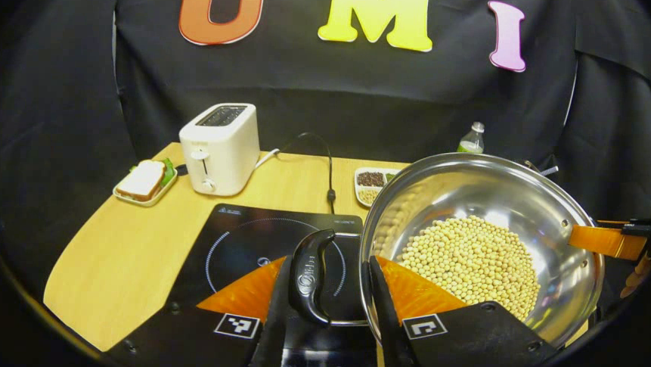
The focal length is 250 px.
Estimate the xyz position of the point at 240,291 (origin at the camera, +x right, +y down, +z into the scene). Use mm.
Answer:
(-41, 60, 101)

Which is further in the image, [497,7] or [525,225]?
[497,7]

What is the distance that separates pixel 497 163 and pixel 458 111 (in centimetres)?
52.6

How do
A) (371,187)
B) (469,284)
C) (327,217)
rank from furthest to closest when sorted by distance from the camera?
(371,187), (327,217), (469,284)

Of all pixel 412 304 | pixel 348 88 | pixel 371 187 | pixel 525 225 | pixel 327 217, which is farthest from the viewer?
pixel 348 88

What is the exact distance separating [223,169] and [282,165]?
0.200 m

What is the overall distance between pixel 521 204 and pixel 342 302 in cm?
24.6

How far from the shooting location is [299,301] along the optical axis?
0.352ft

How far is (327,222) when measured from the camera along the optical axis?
0.395m

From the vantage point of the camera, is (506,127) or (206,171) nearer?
(206,171)

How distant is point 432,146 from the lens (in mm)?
715

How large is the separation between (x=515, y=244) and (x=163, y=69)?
917 mm

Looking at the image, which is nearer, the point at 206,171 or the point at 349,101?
the point at 206,171

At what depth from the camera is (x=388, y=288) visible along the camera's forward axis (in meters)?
0.102

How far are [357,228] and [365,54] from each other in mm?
508

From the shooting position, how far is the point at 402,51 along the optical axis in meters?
0.545

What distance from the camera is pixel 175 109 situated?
633 millimetres

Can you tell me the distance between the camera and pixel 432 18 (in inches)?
18.68

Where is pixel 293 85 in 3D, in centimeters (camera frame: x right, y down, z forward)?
(-9.1, -30.2, 61.2)

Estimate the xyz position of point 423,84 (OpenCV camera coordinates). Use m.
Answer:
(0.281, -0.316, 0.594)

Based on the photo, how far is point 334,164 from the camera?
2.071ft

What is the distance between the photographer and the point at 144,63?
515 mm

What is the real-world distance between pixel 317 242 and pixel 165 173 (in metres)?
0.500
